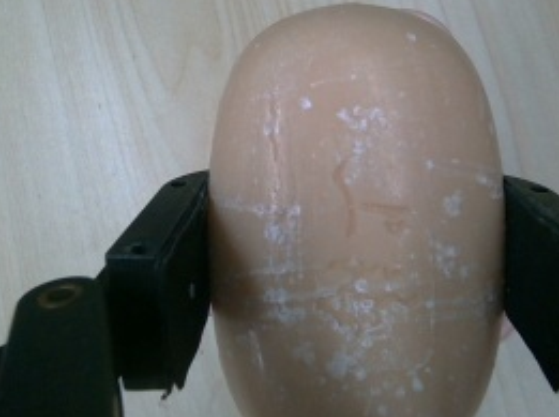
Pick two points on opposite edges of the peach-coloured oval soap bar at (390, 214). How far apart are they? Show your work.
Physical size ~ 5.1 cm
Edges: (210, 214), (502, 214)
Apparent size = 502 - 210 = 292 px
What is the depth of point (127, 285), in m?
0.066
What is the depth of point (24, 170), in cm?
19.8
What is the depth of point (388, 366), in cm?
7.1
